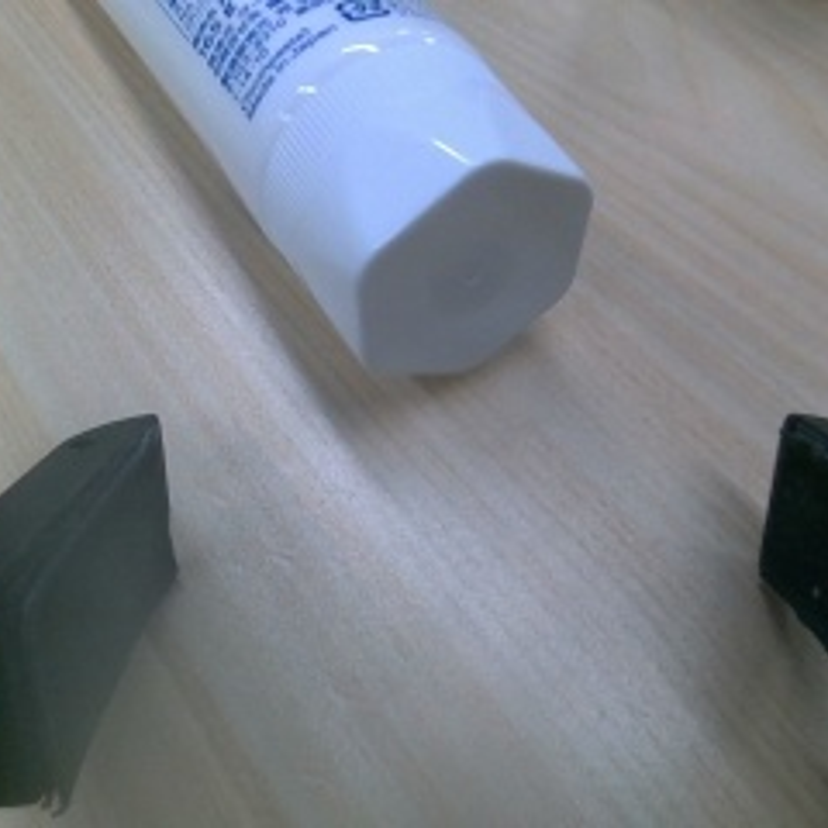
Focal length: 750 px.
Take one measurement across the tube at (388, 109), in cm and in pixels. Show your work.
Real size ≈ 3.8 cm
Edges: (250, 213), (471, 48)
Size in the image = √((471 - 250)² + (213 - 48)²) = 276 px
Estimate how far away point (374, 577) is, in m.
0.102
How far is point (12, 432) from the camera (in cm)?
11.3
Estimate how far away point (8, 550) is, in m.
0.063
